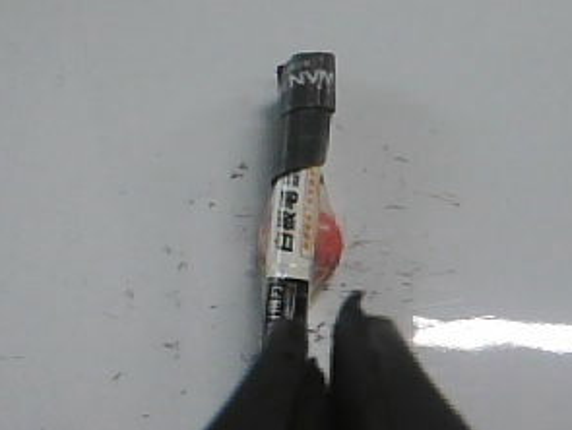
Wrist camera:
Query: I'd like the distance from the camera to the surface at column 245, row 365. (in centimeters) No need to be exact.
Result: Approximately 34 centimeters.
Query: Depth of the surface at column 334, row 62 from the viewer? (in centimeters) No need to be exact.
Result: Around 33 centimeters.
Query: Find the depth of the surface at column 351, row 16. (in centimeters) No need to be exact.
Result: Looks like 36 centimeters.
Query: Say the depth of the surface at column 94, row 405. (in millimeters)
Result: It's 339 millimeters away.
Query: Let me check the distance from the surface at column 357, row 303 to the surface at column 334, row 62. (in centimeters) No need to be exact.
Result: Somewhere around 9 centimeters.
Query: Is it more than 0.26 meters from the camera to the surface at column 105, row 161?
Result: Yes.
